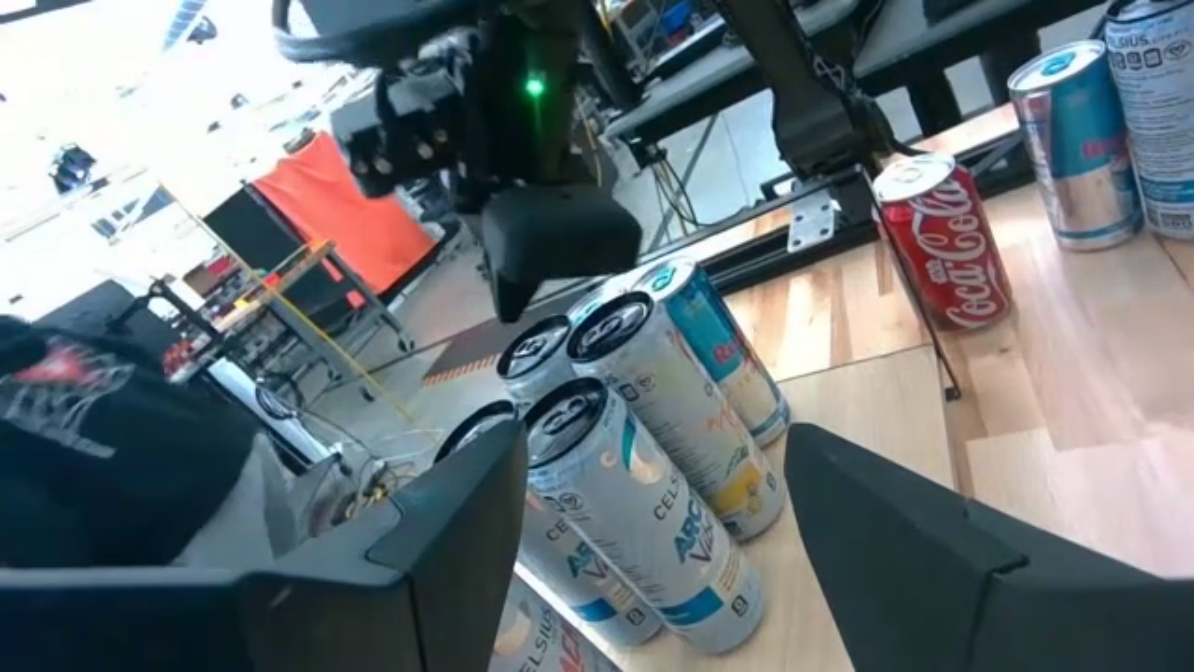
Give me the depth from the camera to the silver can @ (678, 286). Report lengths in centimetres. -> 36.2
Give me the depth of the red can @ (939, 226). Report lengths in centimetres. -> 39.1
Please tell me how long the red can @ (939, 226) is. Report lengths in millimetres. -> 128
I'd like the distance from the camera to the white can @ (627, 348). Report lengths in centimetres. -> 29.8
